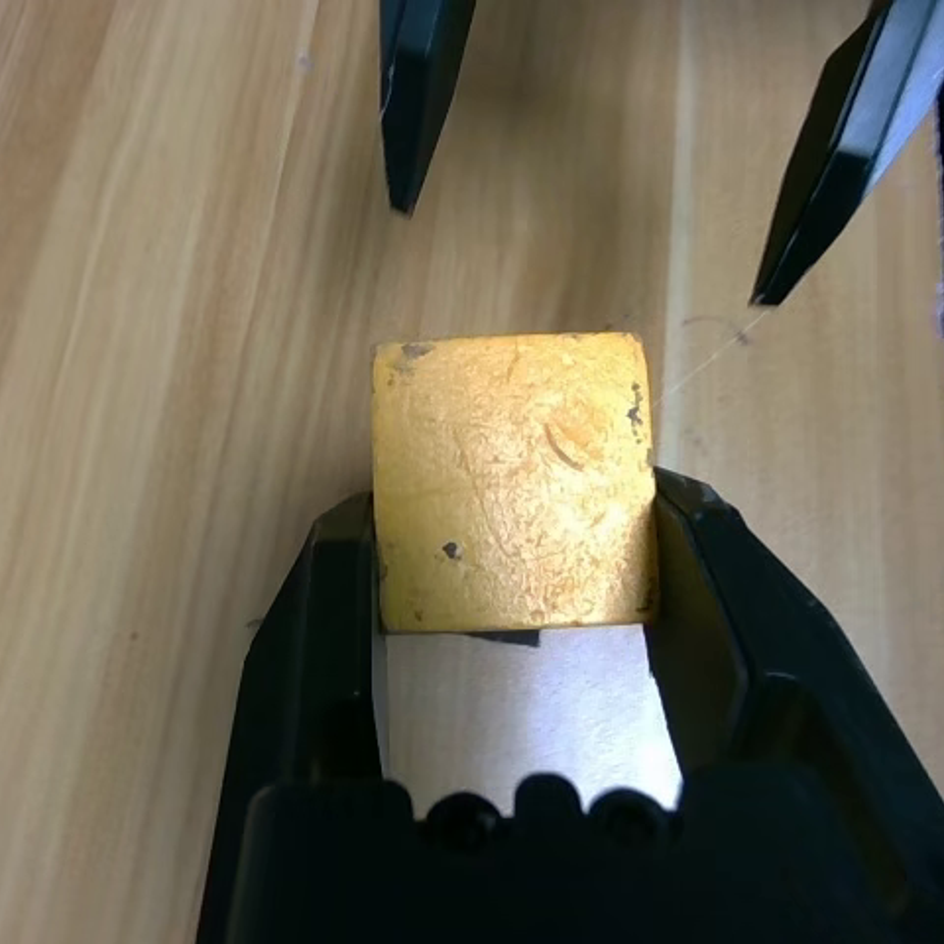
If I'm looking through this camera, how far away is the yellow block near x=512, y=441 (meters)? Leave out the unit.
0.110
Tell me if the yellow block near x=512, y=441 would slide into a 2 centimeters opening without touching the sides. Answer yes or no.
no
